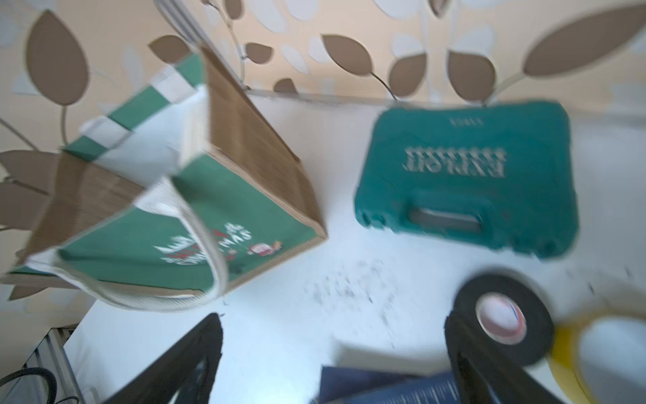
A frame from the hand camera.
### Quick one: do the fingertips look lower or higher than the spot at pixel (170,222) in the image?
lower

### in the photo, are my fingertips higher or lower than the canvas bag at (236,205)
lower

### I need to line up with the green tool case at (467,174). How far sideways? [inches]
right by 6.8 inches

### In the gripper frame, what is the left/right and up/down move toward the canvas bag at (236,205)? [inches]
left by 4.0 inches and down by 1.2 inches

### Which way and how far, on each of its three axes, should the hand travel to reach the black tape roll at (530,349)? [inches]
right by 7.9 inches, down by 5.5 inches and forward by 3.1 inches

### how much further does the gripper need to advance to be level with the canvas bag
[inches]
6.1 inches

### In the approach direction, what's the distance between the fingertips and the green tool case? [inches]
8.1 inches

